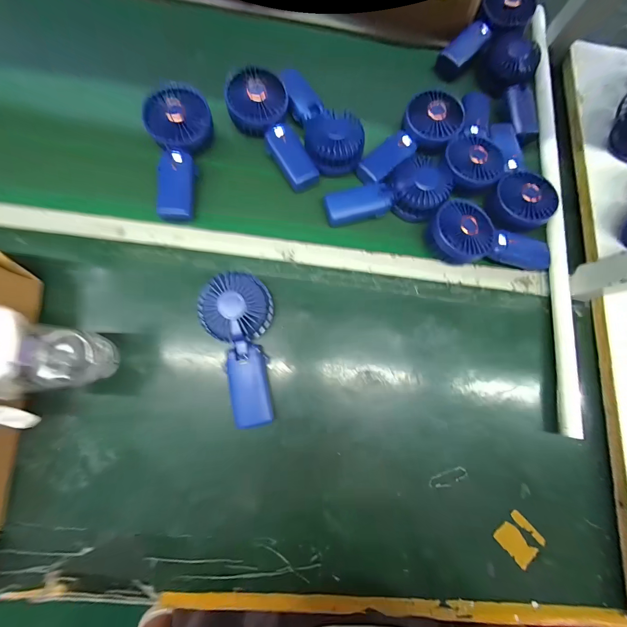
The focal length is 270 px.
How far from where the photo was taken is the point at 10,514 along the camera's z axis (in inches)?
11.42

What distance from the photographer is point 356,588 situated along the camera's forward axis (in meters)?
0.32

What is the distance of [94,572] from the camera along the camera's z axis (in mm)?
297

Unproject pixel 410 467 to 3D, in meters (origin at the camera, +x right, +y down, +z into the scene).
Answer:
(0.122, 0.194, 0.339)

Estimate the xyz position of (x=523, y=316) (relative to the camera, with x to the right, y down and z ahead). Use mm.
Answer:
(295, 4, 381)

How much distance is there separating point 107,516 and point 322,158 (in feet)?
1.69

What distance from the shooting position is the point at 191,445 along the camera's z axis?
12.43 inches

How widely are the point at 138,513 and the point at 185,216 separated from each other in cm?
37.0

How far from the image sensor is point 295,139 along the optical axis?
0.39 metres

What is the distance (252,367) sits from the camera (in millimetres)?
323

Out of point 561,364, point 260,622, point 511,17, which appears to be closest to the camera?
point 260,622

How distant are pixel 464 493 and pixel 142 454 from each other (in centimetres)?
39.6

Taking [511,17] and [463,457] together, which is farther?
[511,17]

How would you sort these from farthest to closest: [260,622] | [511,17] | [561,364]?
[511,17]
[561,364]
[260,622]

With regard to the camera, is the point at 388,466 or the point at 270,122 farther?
the point at 270,122

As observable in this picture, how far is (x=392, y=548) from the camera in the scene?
1.065 feet

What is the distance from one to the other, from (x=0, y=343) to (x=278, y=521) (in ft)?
1.04

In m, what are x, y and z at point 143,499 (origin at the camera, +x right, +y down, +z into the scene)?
(-0.194, 0.212, 0.308)

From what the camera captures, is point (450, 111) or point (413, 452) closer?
point (413, 452)

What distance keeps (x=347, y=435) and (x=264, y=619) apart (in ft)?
0.76

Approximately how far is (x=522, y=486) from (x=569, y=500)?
0.07m

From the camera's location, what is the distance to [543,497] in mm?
347

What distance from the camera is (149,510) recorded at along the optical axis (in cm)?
30.7
